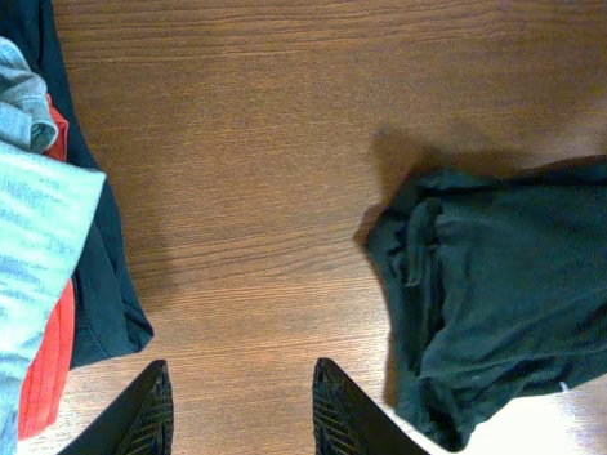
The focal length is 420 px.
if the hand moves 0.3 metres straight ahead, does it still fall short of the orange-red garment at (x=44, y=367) no
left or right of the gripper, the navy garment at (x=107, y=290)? left
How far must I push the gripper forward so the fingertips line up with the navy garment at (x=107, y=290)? about 17.1 centimetres
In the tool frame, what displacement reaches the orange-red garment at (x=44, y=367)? 13.0 centimetres to the left, 12.4 centimetres down, 13.2 centimetres forward
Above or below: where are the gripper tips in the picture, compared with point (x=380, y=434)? above
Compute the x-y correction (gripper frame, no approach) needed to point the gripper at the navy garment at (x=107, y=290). 9.5 centimetres to the left, 9.1 centimetres down
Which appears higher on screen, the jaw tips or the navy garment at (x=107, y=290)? the navy garment at (x=107, y=290)
